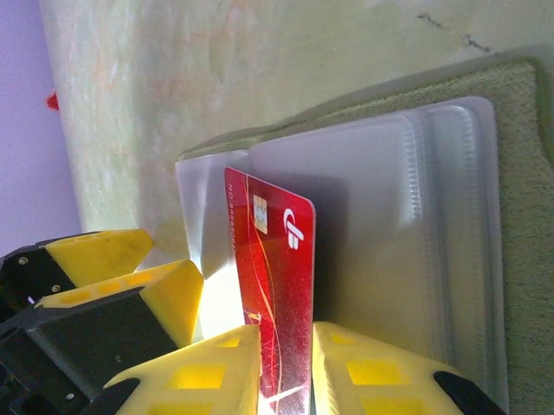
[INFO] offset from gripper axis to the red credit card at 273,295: left: 0.3 cm, then up: 0.3 cm
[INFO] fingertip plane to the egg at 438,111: no egg visible
